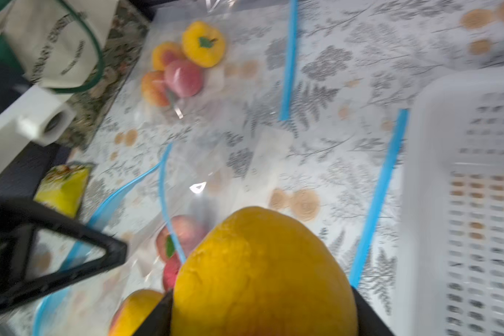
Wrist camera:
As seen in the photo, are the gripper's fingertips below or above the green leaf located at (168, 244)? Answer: below
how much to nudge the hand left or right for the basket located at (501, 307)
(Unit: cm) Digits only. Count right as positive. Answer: +21.8
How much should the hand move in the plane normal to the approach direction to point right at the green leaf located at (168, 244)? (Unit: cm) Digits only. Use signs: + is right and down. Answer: (-12.9, +16.7)
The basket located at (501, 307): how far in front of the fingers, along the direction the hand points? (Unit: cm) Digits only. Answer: 8.2
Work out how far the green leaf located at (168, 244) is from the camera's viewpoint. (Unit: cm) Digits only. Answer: 34.7
